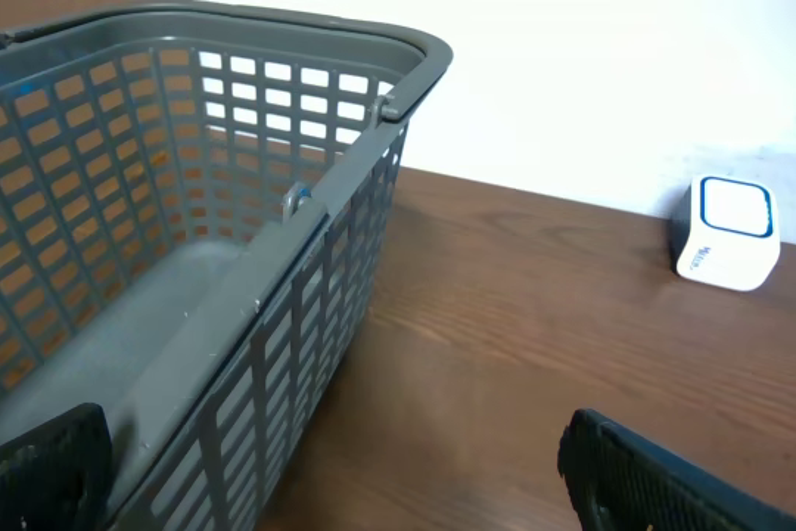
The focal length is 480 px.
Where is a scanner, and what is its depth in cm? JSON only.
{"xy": [728, 233], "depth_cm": 52.9}
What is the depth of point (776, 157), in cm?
57.4
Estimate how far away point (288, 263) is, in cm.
14.1
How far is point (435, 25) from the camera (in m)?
0.630
